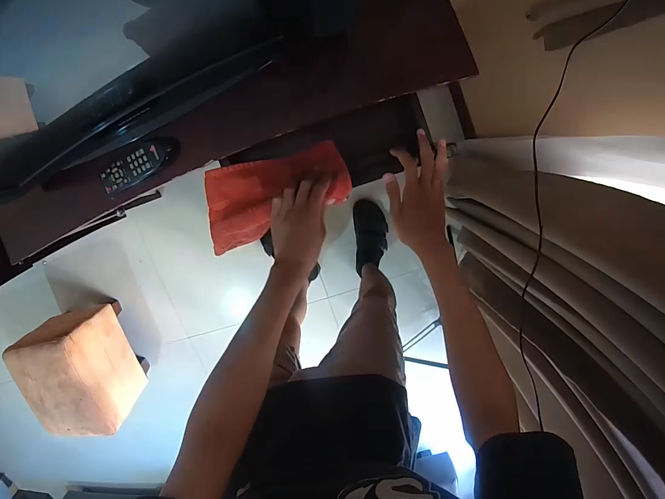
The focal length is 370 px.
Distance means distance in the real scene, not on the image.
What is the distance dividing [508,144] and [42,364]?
5.230 feet

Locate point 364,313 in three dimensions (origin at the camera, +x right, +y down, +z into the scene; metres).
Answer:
(0.067, 0.132, 0.760)

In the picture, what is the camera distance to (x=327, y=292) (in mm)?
1325

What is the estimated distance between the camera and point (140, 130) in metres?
0.486

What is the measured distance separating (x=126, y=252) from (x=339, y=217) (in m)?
0.852

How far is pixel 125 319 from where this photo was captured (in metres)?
1.391

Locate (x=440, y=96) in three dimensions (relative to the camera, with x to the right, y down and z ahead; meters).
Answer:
(0.371, -0.507, 1.128)

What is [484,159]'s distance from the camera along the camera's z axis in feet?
3.238

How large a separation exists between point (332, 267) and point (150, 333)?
826 mm

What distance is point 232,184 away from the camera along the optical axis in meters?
0.574

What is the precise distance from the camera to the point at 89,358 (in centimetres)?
103.2

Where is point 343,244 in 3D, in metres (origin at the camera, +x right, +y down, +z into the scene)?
(0.038, -0.019, 1.285)

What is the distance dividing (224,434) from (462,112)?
3.883 ft

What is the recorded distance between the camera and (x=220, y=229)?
570 millimetres

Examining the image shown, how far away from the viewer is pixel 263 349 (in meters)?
0.420

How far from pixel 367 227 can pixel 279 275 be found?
0.773 meters

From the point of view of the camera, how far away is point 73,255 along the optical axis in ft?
4.402
